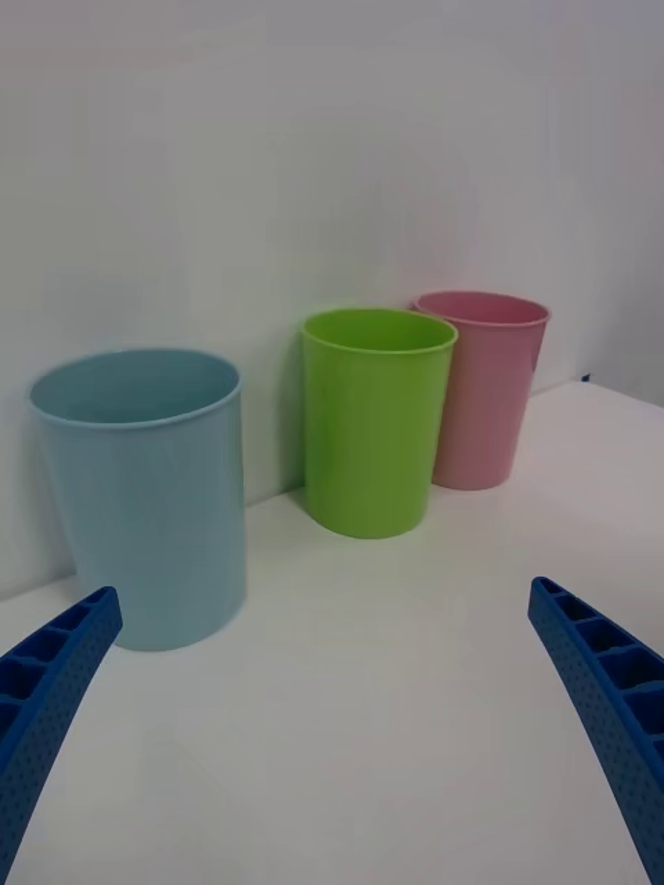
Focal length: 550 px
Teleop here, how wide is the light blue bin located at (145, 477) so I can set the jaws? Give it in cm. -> 14.5
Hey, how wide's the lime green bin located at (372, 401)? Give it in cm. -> 14.5
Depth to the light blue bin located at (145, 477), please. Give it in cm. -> 38.5
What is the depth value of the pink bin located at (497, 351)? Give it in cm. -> 61.6
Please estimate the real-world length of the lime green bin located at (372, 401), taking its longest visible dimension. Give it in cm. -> 26.3
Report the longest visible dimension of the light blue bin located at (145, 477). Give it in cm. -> 26.4
